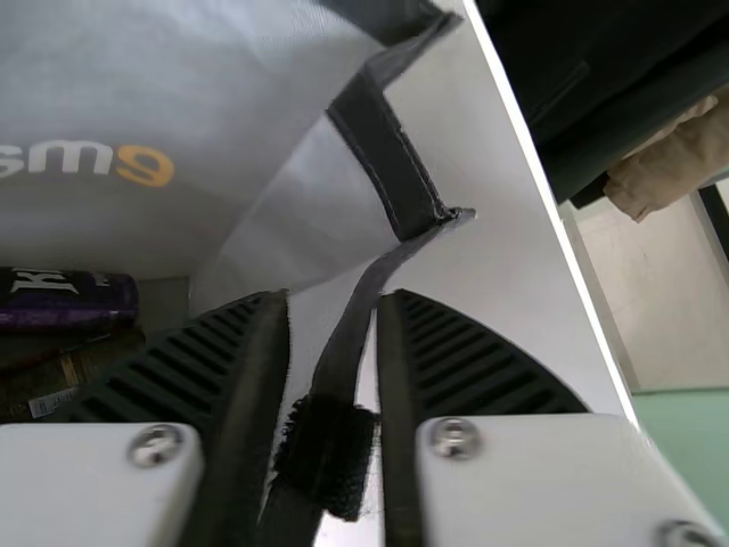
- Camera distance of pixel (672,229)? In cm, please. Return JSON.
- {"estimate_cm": 230.1}
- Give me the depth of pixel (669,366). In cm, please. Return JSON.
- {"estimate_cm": 199.9}
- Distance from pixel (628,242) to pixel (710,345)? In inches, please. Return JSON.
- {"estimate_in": 29.5}
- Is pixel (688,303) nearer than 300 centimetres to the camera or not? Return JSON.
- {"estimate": true}
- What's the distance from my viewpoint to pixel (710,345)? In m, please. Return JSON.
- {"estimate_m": 2.221}
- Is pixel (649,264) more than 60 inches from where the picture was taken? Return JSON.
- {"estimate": true}
